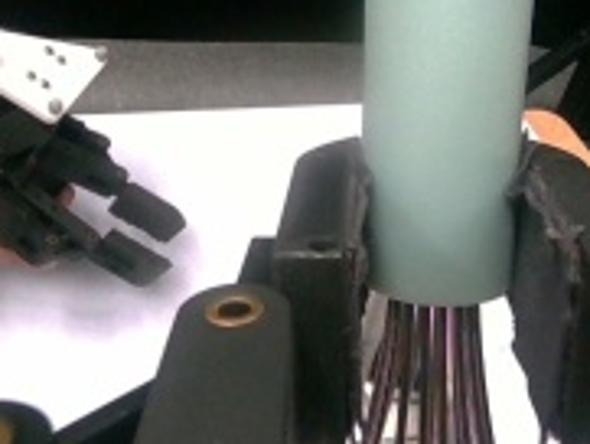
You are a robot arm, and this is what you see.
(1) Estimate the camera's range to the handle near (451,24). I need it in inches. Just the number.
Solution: 3.3
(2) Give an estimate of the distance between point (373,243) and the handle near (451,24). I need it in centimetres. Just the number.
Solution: 3.2
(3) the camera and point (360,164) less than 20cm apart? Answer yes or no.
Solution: yes
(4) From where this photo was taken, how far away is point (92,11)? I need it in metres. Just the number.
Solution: 1.330
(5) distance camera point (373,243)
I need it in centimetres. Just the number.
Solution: 10.0
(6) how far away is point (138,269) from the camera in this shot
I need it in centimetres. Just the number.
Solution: 39.5
